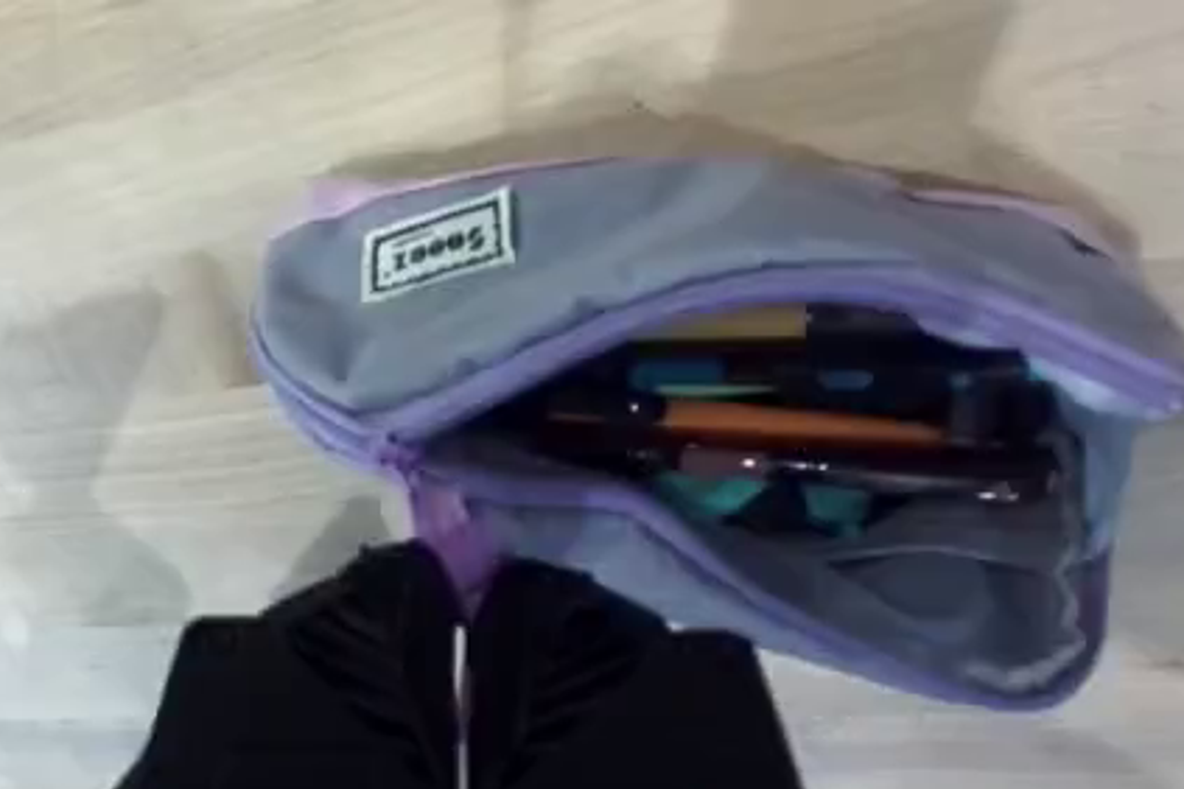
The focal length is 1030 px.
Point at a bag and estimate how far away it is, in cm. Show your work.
Pixel: (457, 283)
Edges: (264, 281), (1122, 481)
Size in the image = √((1122 - 264)² + (481 - 281)²) = 881 px
Real size ≈ 20.5 cm
Distance from the camera = focal length · real size / size in the image = 1030 · 20.5 / 881 = 24.0 cm
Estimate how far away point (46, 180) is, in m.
0.331
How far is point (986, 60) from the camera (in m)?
0.240
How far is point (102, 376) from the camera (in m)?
0.362
